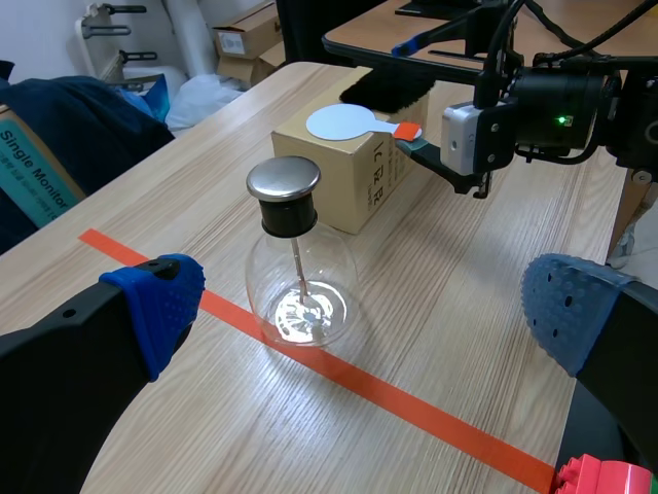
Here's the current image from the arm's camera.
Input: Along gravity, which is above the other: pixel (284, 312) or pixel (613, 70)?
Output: Pixel (613, 70).
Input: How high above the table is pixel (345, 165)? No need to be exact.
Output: 9cm.
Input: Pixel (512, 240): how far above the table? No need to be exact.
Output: 0cm.
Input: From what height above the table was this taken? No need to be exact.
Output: 31cm.
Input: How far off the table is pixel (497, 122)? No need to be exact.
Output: 17cm.
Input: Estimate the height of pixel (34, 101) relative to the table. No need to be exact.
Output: 10cm.
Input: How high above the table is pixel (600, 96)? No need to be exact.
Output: 18cm.
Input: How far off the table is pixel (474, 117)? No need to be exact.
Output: 18cm.
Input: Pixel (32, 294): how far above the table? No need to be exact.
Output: 0cm.
